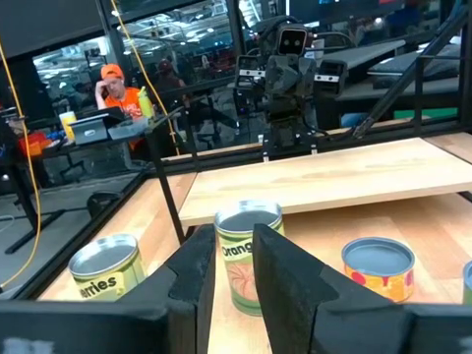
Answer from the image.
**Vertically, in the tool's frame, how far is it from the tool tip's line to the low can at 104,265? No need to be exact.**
13 centimetres down.

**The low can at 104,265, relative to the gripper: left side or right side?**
Left.

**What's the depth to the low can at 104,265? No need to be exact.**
31 centimetres.

